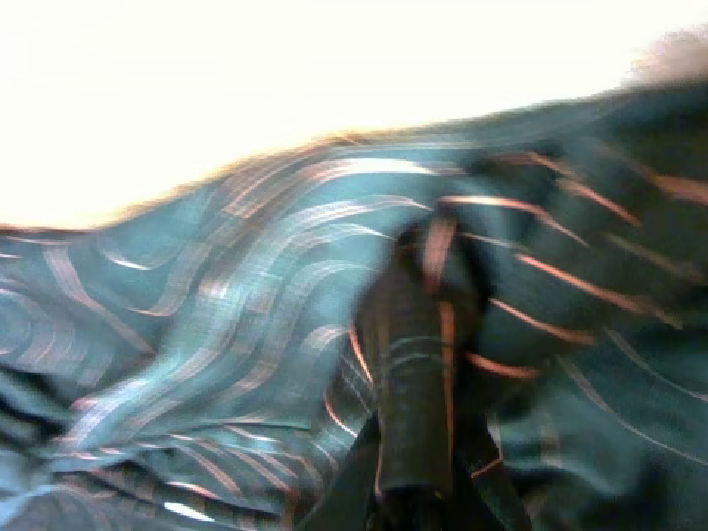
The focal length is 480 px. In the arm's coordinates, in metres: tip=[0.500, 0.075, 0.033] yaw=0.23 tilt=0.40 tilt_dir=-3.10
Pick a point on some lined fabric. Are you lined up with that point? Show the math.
Lined fabric: at (509, 322)
Where the gripper would land: (446, 365)
Offset right in the picture: about 0.015 m
Offset up in the picture: about 0.014 m
Picture right, in the arm's axes = (cos(yaw), sin(yaw)) = (cos(0.23), sin(0.23)) = (0.974, 0.228)
Picture up, in the arm's axes = (-sin(yaw), cos(yaw)) = (-0.228, 0.974)
Move = offset right * picture right + offset up * picture up = 0.015 * (0.974, 0.228) + 0.014 * (-0.228, 0.974) = (0.011, 0.017) m
Goal = tip + move = (0.500, 0.075) + (0.011, 0.017) = (0.511, 0.092) m
Distance to move = sqrt(0.011^2 + 0.017^2) = 0.02025 m
Lined up (within 0.02 m)? 0.02025 >= 0.02, so no
